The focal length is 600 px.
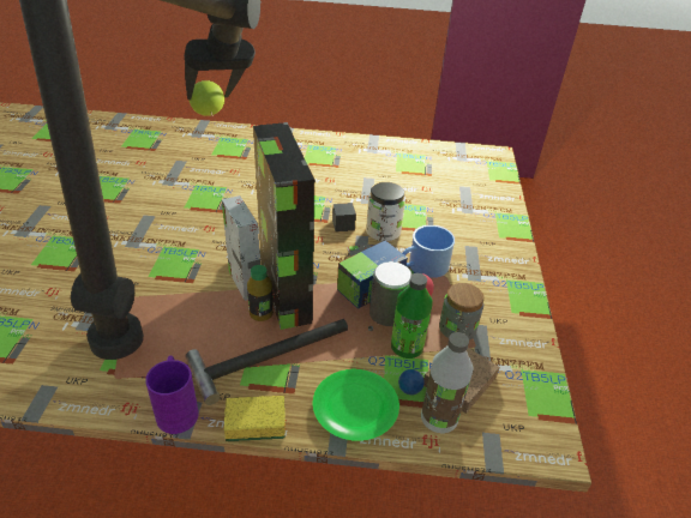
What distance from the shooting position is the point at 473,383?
1.040m

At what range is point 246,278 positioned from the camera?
46.39 inches

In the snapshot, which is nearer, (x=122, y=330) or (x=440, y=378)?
(x=440, y=378)

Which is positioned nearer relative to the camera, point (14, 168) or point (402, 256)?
point (402, 256)

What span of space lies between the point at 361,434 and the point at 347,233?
0.553 metres

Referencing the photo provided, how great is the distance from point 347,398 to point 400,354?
14.3cm

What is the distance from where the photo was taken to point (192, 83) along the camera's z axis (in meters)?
1.266

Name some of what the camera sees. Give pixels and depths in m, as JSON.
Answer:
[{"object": "box", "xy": [362, 271], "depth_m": 1.185}, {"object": "mug", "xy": [431, 258], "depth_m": 1.260}, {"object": "can", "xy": [388, 291], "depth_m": 1.114}, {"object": "sponge", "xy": [254, 419], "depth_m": 0.959}]

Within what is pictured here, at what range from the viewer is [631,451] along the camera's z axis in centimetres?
187.9

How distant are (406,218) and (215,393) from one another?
66.7 cm

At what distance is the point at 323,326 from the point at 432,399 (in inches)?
10.71

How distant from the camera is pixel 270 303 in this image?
115.8cm

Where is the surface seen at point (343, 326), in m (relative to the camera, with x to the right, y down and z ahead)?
(-0.003, 0.130, 1.143)

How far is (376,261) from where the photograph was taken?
47.62 inches

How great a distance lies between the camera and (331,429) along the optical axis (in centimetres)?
97.5

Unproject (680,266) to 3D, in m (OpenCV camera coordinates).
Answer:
(1.457, 0.034, 2.603)

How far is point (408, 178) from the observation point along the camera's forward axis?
62.99 inches

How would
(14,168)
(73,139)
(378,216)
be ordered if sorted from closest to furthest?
(73,139), (378,216), (14,168)
